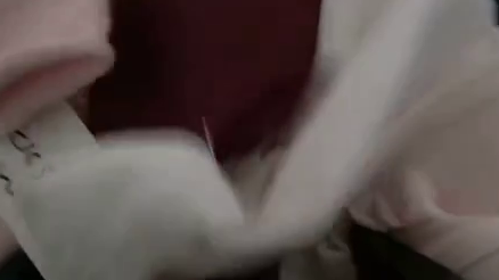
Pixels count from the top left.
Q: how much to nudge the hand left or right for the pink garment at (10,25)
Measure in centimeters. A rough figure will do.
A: left 8 cm
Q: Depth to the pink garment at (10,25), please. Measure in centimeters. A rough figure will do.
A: around 9 cm
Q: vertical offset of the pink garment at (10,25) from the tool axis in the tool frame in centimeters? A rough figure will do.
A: up 6 cm
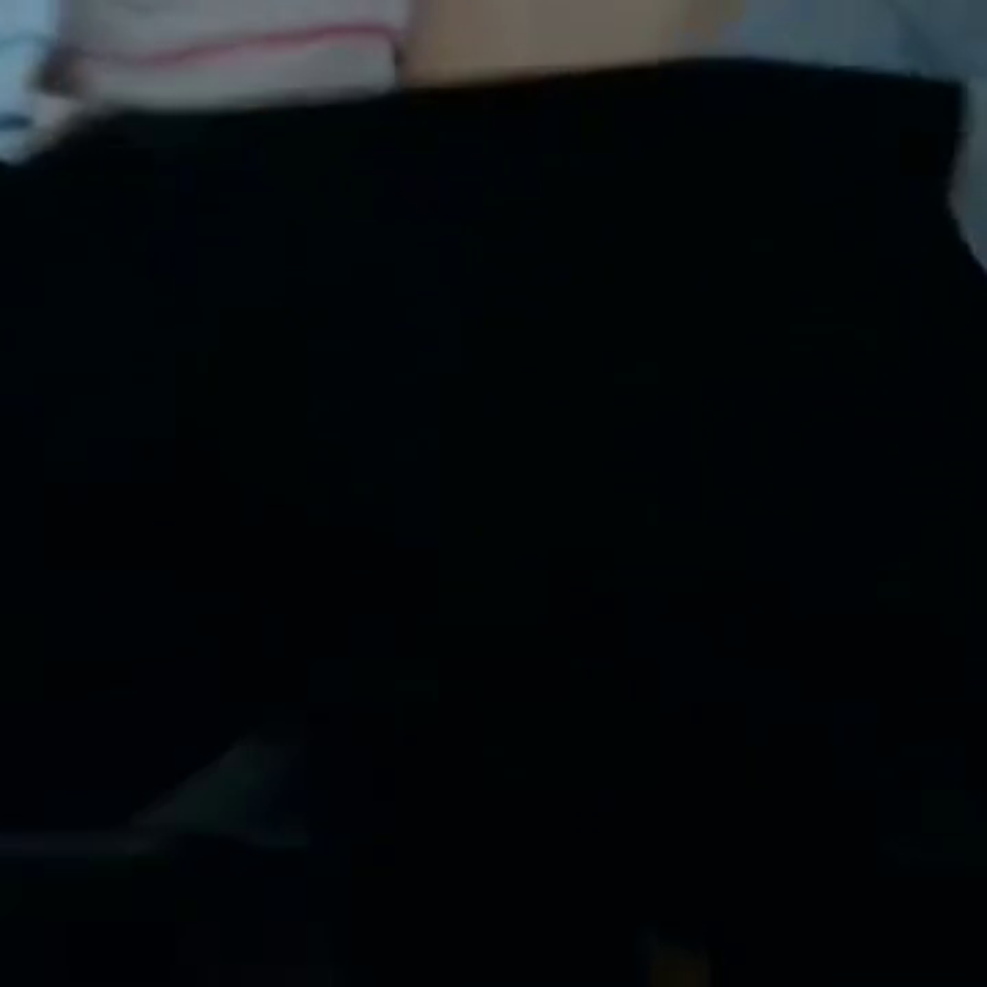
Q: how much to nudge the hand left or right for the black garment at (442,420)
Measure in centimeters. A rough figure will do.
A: left 1 cm
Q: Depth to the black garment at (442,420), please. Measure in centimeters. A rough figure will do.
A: around 11 cm
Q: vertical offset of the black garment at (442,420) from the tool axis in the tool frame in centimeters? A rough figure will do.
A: up 3 cm
